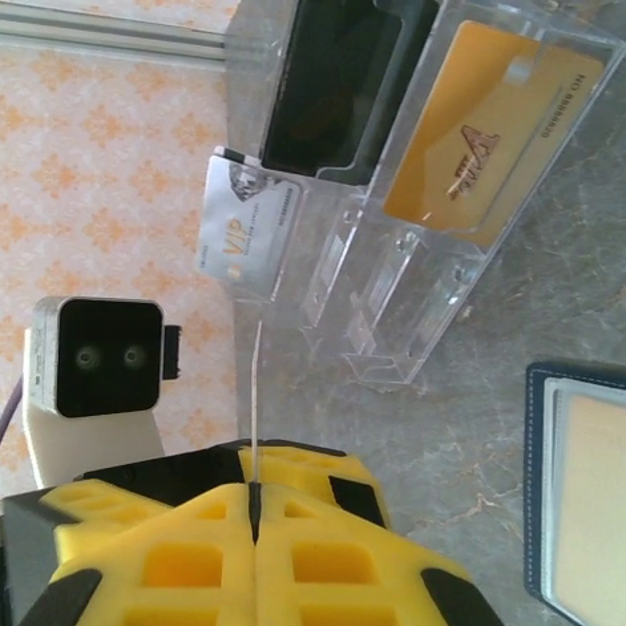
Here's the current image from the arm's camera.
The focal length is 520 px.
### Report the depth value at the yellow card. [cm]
20.2

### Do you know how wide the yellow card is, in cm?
5.6

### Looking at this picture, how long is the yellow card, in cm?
8.4

